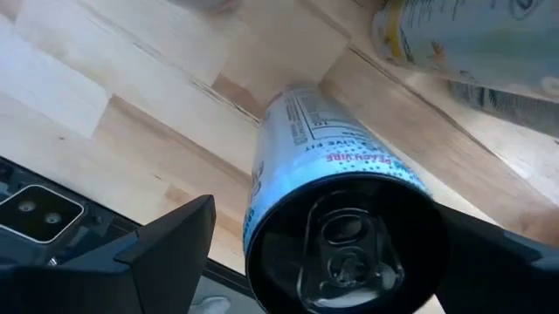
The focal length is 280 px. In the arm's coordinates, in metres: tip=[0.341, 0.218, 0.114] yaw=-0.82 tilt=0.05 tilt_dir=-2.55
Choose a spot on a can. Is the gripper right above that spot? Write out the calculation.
Can: pixel (482, 43)
Where the gripper would land: (311, 204)
Gap right in the picture ≈ 0.057 m
Gap up in the picture ≈ 0.058 m
Picture right, in the arm's axes = (cos(yaw), sin(yaw)) = (cos(-0.82), sin(-0.82)) = (0.682, -0.731)
Picture up, in the arm's axes = (-sin(yaw), cos(yaw)) = (0.731, 0.682)
Move = gap right × picture right + gap up × picture up = 0.057 × (0.682, -0.731) + 0.058 × (0.731, 0.682) = (0.081, -0.002) m
New position = tip + move = (0.341, 0.218) + (0.081, -0.002) = (0.422, 0.216) m
Length of the move = √(0.081² + (-0.002)²) = 0.081 m
Lined up (within 0.02 m)? 0.081 ≥ 0.02, so no
